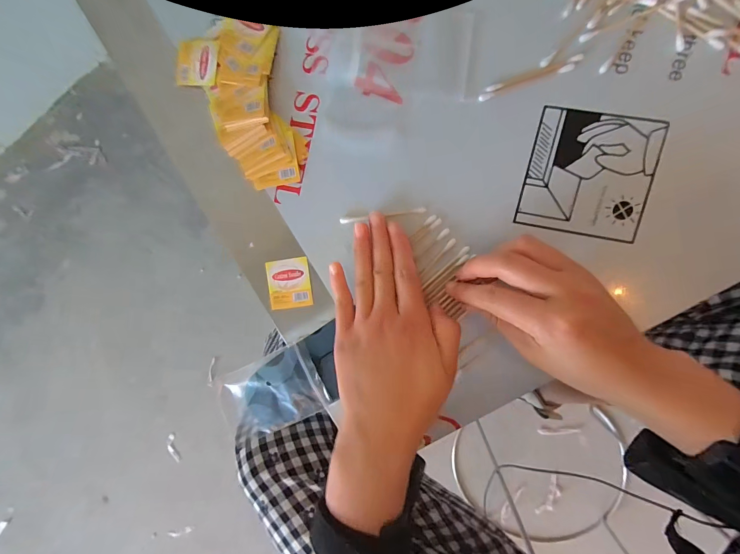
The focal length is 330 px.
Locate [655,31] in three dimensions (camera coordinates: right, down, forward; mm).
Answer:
(207, -178, 237)

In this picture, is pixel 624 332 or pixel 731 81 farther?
pixel 731 81

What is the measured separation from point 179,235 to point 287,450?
2.431 feet

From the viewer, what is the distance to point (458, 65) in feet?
0.848

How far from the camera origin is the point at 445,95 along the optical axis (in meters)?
0.262

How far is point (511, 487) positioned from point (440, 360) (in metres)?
0.677

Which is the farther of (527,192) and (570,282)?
(527,192)

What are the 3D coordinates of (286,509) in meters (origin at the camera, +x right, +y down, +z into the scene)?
(-0.070, 0.196, 0.274)

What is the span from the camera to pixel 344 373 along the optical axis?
0.799ft

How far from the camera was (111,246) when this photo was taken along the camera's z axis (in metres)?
0.804

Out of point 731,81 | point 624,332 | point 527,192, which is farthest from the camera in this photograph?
point 731,81

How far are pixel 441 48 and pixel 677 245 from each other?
1.259 ft

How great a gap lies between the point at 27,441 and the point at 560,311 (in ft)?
4.911

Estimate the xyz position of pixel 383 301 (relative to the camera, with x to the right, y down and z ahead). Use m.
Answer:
(0.011, 0.019, 0.253)

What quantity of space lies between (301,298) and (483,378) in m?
0.168

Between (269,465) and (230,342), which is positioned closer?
(269,465)

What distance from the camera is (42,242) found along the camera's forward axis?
826mm

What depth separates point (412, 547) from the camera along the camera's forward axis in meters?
0.269

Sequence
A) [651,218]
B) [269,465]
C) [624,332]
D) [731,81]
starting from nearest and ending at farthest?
[624,332] → [269,465] → [731,81] → [651,218]

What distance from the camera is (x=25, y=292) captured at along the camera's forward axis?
84.4 cm

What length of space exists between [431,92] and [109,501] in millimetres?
1249

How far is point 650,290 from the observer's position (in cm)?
43.4

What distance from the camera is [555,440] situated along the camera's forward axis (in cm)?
70.3
